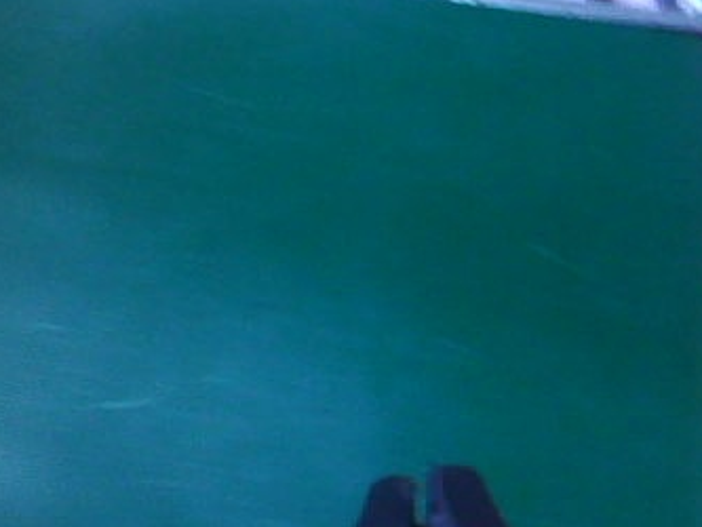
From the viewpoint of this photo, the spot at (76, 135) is 25.2 cm away.
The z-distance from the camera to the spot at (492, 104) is 25.1 cm.
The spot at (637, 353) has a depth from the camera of 22.6 cm.
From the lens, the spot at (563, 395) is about 22.3 cm away.
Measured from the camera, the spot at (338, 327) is 23.1 cm away.
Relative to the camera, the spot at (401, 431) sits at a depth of 22.2 cm.
